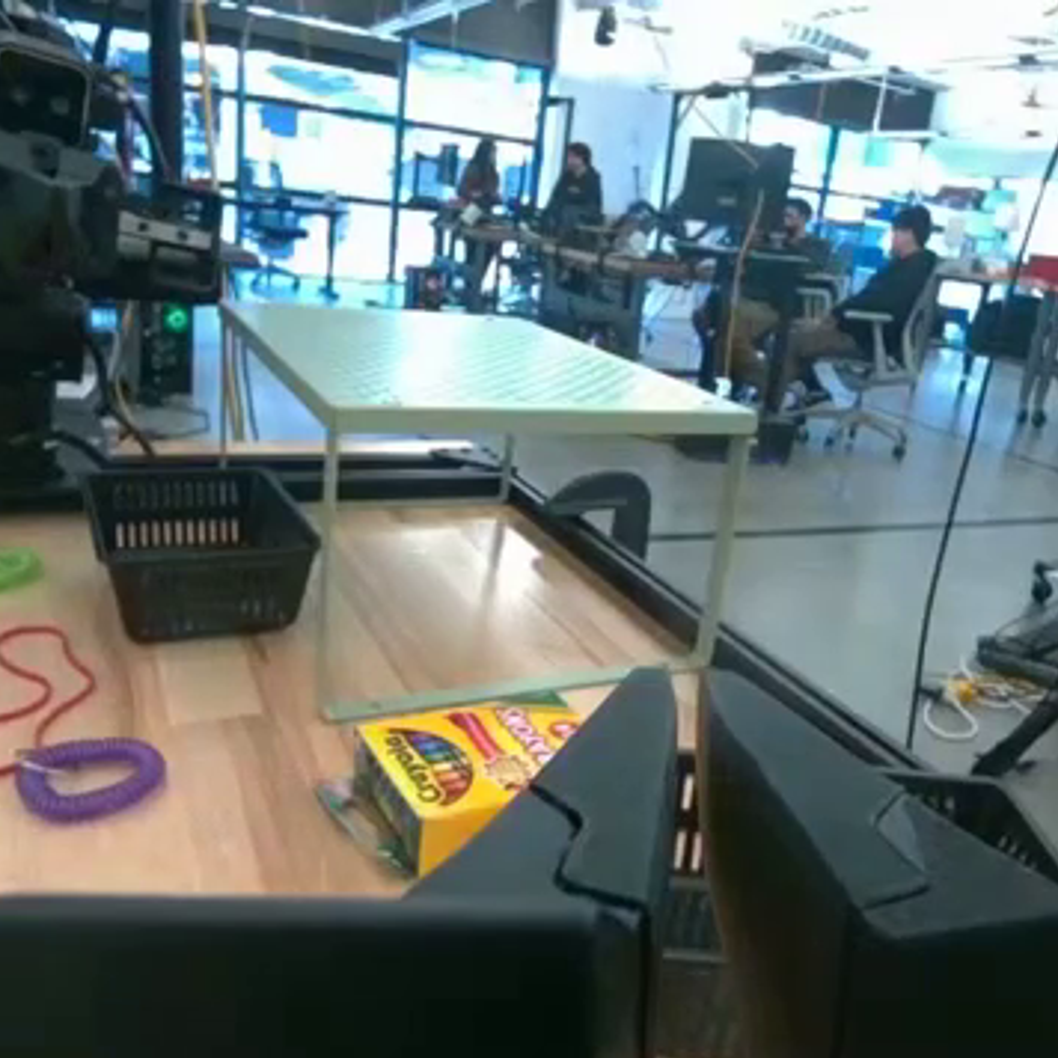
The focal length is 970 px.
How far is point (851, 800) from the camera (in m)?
0.07
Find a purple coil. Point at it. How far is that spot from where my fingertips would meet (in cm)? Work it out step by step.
Where the fingertips would meet: pixel (700, 707), depth ≈ 10.9 cm
Purple coil: pixel (63, 806), depth ≈ 37.0 cm
Forward = object depth - fingertip depth = 37.0 - 10.9 = 26.1 cm
Right of the fingertips ≈ -22.0 cm
Down from the fingertips ≈ 8.3 cm
Distance = sqrt(forward^2 + right^2 + down^2) = sqrt(26.1^2 + (-22.0)^2 + 8.3^2) = 35.1 cm
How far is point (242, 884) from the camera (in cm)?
34.8
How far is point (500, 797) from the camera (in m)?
0.37
